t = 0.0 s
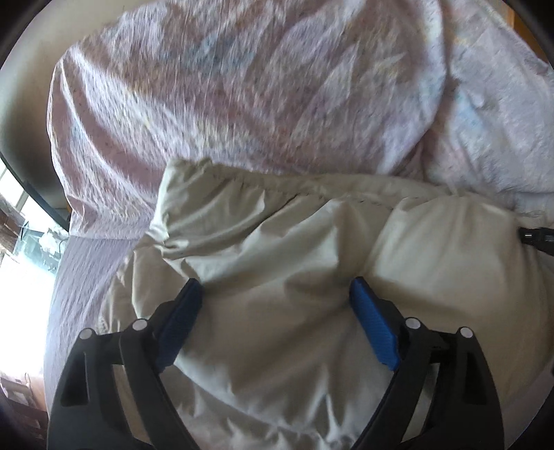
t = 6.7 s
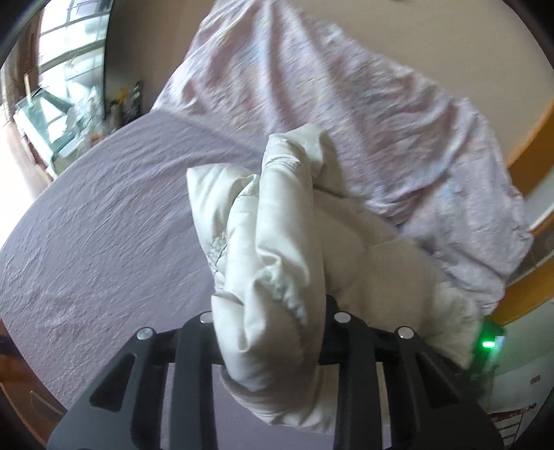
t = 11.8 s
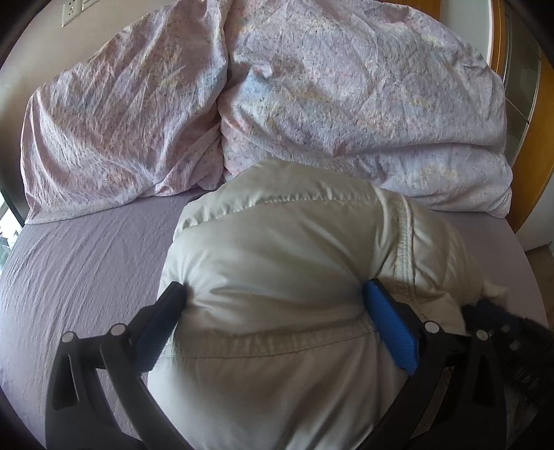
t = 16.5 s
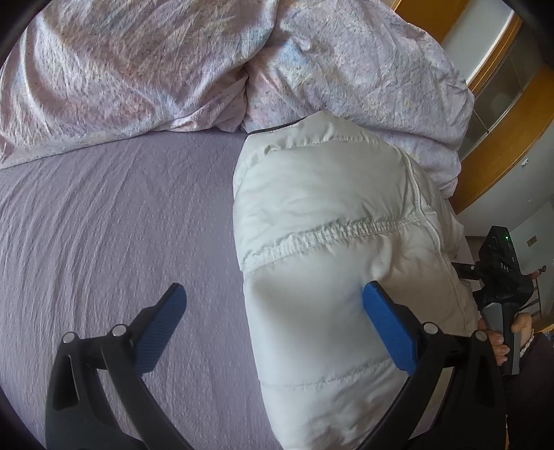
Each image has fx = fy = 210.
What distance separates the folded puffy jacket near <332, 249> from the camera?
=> 12.6 centimetres
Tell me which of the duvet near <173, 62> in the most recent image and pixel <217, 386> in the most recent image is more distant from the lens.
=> the duvet near <173, 62> in the most recent image
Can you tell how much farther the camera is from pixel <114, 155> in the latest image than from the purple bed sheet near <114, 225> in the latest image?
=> 3.7 centimetres
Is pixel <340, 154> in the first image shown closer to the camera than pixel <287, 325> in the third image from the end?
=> nope
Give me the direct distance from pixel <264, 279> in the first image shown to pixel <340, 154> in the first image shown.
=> 12.5 centimetres
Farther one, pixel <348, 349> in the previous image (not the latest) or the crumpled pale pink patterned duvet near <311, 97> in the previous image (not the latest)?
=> the crumpled pale pink patterned duvet near <311, 97> in the previous image (not the latest)
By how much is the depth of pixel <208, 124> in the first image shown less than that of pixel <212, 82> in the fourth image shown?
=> 6.2 centimetres
